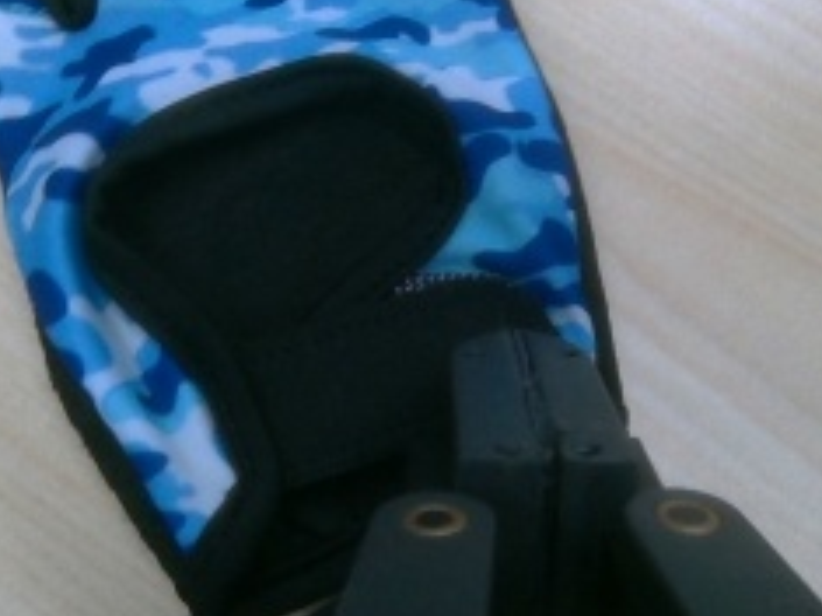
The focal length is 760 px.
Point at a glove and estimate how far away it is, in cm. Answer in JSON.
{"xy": [281, 159], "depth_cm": 11.8}
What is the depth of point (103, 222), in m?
0.11
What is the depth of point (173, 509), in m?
0.10
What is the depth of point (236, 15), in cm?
12.4
